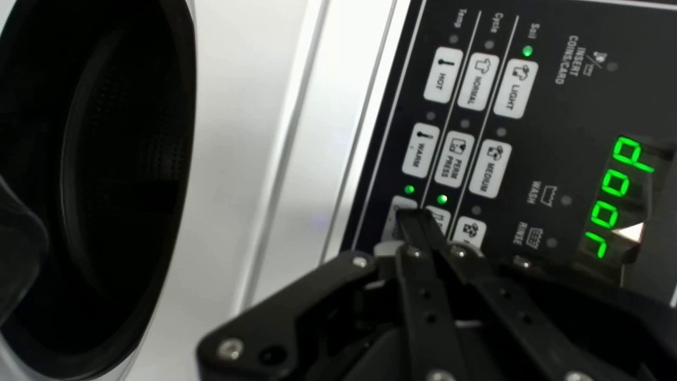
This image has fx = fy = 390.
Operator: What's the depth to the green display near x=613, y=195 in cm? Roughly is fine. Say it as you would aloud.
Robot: fifteen centimetres
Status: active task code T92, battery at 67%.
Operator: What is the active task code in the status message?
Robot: The active task code is T92.
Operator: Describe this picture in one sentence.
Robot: A black gripper is reaching toward the control panel of a white washing machine, with the machine's dark round opening on the left.
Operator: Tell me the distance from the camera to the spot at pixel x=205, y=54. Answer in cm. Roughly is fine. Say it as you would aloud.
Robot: twenty-four centimetres
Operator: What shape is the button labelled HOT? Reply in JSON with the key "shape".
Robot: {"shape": "rounded rectangle"}
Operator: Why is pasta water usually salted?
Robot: To season the pasta
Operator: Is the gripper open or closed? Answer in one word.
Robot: Closed
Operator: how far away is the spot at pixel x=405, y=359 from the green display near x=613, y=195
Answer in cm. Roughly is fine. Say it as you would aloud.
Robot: twelve centimetres
